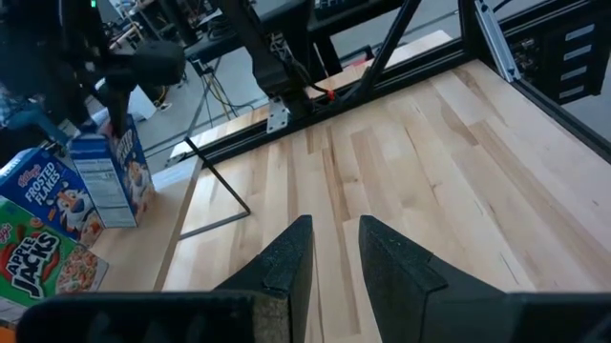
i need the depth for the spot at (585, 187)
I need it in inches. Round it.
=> Around 13 in.
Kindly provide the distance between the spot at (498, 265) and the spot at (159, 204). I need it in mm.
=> Around 407 mm.
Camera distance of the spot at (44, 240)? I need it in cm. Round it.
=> Around 30 cm.
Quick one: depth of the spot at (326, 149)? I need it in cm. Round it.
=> Around 59 cm.
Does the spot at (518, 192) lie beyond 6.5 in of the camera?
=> Yes.
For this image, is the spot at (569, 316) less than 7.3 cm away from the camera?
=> Yes.
